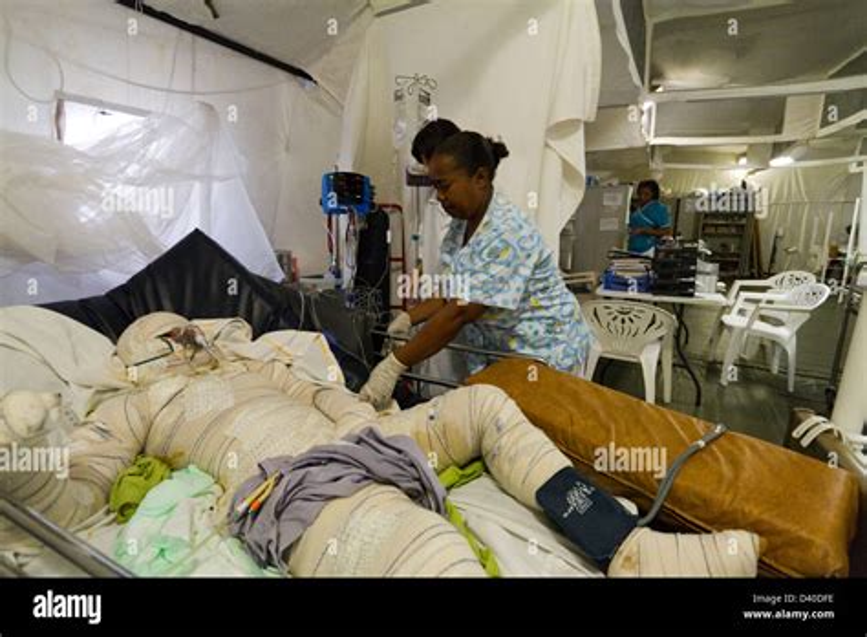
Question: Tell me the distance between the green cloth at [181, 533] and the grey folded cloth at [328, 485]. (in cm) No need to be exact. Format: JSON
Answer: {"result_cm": 33}

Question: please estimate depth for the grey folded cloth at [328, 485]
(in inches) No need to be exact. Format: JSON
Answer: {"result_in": 39}

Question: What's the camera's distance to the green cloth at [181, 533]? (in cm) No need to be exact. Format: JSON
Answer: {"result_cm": 104}

